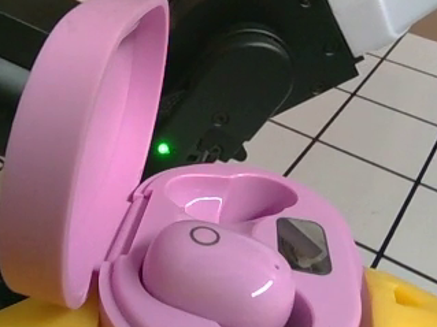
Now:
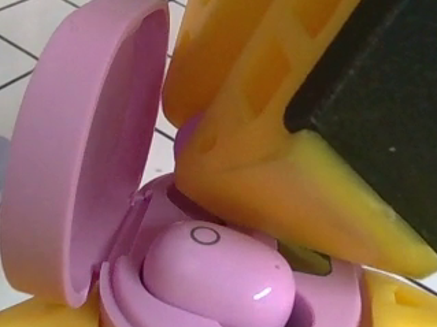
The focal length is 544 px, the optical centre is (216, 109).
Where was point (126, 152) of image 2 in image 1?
on the gripper
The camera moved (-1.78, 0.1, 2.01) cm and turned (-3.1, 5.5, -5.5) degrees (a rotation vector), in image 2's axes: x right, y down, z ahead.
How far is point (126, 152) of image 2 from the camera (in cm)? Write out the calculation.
Same point in image 1: it moves with the camera, so can't triangulate
Depth ≈ 10.1 cm
